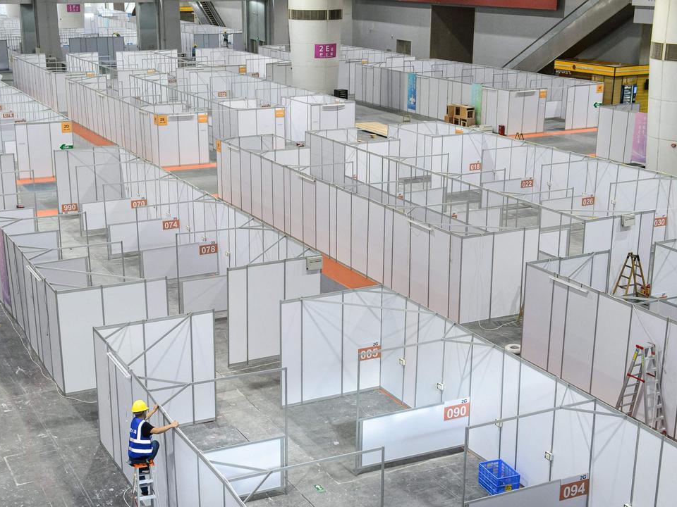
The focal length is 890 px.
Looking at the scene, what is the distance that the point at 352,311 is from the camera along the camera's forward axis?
18.7 metres

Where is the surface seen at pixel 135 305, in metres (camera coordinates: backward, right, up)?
(-18.76, -4.27, -1.09)

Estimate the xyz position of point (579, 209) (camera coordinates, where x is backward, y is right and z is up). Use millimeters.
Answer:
(-27543, 7397, 1354)

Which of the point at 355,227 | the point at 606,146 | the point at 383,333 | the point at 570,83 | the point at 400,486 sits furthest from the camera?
the point at 570,83

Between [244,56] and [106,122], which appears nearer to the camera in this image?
[106,122]

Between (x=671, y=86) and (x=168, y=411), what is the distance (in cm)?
2114

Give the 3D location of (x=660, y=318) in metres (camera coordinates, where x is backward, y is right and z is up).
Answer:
(-16.87, 6.05, -1.23)

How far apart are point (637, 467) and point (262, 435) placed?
277 inches

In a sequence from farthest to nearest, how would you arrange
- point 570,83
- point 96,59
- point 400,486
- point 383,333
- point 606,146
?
point 96,59 → point 570,83 → point 606,146 → point 383,333 → point 400,486

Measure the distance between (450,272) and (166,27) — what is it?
51435mm

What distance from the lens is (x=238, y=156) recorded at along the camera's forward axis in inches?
1222

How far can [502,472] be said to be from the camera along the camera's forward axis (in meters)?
15.7

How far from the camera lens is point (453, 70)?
55.3 m

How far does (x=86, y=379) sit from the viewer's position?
18.7 m

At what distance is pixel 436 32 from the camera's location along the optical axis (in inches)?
2641

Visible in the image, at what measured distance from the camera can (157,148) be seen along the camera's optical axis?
38.1m

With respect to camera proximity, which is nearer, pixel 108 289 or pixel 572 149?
pixel 108 289

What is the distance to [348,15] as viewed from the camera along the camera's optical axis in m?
76.1

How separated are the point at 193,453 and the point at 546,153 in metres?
22.4

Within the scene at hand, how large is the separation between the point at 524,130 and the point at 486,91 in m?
2.73

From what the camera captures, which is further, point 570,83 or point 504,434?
point 570,83

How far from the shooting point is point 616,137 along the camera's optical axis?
38.4m

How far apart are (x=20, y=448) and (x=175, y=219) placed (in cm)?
1075
